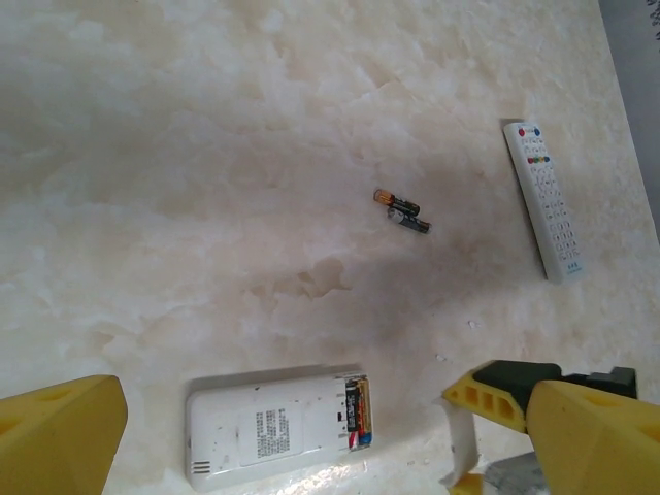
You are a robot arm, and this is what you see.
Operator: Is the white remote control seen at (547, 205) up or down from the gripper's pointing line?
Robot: down
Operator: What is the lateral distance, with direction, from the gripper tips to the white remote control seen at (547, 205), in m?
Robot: right by 0.234 meters
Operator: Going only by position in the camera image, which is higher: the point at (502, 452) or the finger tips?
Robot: the finger tips
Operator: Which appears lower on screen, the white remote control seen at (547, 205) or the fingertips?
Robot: the fingertips
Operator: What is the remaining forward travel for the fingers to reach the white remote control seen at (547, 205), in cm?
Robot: 33.8 centimeters
